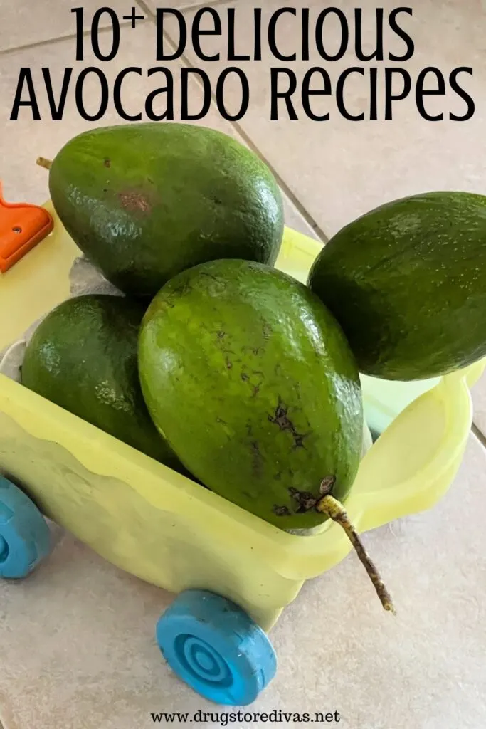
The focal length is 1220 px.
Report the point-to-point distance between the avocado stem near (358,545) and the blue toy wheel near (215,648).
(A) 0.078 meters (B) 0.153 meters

B

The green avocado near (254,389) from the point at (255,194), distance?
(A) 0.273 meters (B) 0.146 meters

B

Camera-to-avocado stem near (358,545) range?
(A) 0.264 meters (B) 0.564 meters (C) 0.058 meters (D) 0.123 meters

B

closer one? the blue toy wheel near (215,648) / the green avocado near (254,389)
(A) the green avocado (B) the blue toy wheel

A

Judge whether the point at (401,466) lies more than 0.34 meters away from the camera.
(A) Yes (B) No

A

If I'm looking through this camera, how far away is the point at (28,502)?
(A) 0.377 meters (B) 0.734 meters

B

